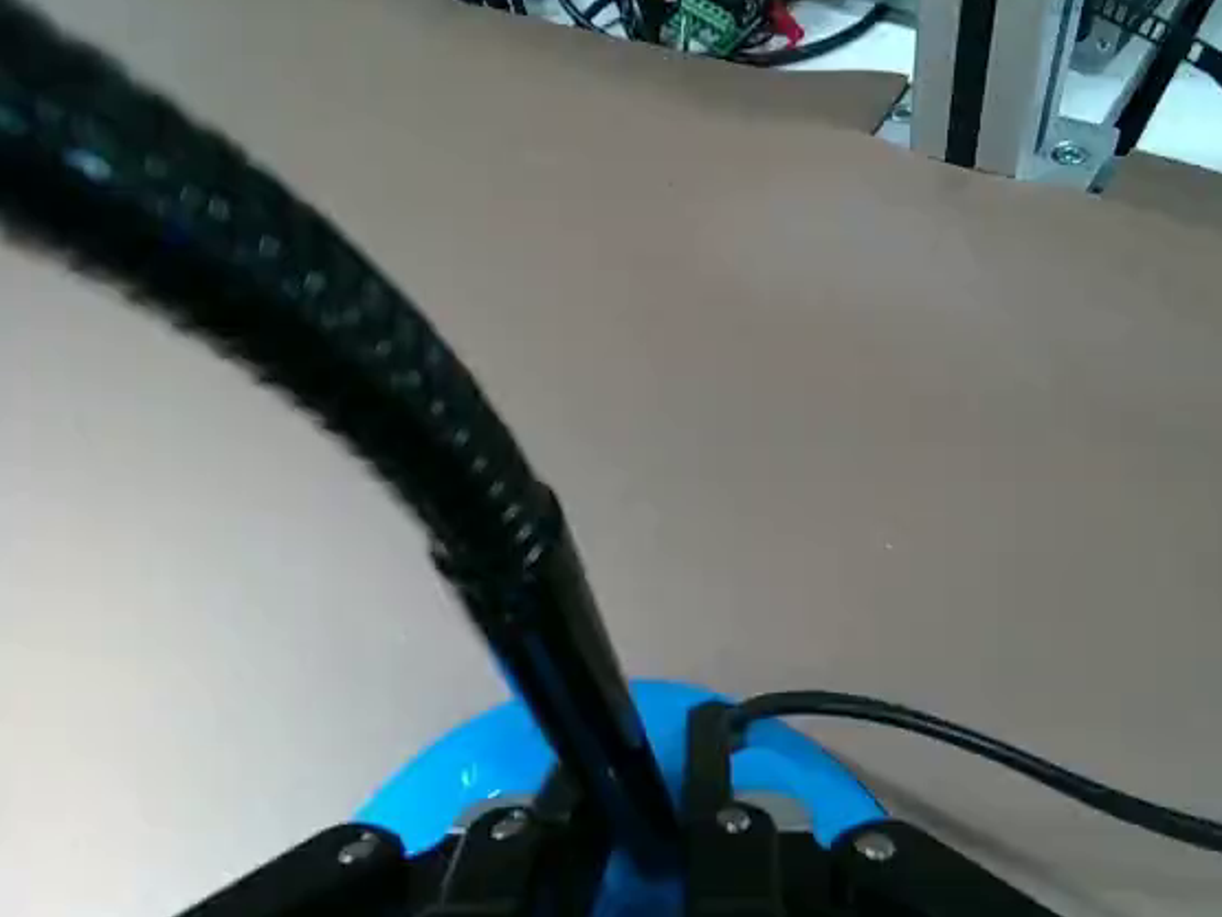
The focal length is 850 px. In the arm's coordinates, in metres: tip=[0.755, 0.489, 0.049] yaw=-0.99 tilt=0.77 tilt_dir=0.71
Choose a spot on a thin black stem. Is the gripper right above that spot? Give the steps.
Thin black stem: at (513, 546)
Going straight down, the gripper lands at: (655, 748)
Gap right in the picture ≈ 0.007 m (measured in the arm's xy plane; from this camera angle, the point appears left of the landing spot)
Gap up in the picture ≈ -0.015 m (measured in the arm's xy plane; from this camera angle, the point appears above the landing spot)
Picture right, in the arm's axes = (cos(yaw), sin(yaw)) = (cos(-0.99), sin(-0.99)) = (0.549, -0.836)
Picture up, in the arm's axes = (-sin(yaw), cos(yaw)) = (0.836, 0.549)
Move = gap right × picture right + gap up × picture up = 0.007 × (0.549, -0.836) + (-0.015) × (0.836, 0.549) = (-0.009, -0.014) m
Target = tip + move = (0.755, 0.489) + (-0.009, -0.014) = (0.746, 0.475) m
Length of the move = √((-0.009)² + (-0.014)²) = 0.017 m
Lined up (within 0.02 m)? 0.017 < 0.02, so yes
